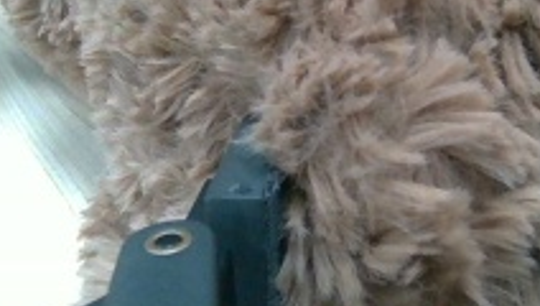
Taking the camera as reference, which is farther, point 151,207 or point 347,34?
point 151,207

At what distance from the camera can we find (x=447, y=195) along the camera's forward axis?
0.072m

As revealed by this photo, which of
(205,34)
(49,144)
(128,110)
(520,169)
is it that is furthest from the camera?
(49,144)

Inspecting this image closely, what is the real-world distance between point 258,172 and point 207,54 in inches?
1.05

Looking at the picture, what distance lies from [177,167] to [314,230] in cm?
3.7

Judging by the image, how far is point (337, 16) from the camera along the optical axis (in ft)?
0.266

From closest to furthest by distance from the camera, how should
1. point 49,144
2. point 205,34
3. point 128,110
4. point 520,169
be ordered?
1. point 520,169
2. point 205,34
3. point 128,110
4. point 49,144

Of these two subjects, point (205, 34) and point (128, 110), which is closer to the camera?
point (205, 34)

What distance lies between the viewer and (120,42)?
0.122 m

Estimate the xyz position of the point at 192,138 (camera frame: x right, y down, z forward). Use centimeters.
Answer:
(-1.4, -0.3, 10.4)

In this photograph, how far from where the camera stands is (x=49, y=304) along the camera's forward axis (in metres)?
0.189

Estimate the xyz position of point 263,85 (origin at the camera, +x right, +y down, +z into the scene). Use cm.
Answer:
(-0.1, -1.1, 8.9)

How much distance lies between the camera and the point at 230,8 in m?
0.094

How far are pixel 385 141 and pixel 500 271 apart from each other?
2.4cm

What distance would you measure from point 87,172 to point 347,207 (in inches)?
7.01

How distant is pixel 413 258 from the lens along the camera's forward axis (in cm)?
7.4

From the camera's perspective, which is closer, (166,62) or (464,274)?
(464,274)

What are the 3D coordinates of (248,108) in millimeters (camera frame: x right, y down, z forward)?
(-3, -7, 93)

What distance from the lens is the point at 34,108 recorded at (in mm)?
285

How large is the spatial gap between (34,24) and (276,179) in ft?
0.474

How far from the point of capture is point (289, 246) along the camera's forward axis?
81 millimetres

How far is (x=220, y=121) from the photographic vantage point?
0.324 ft
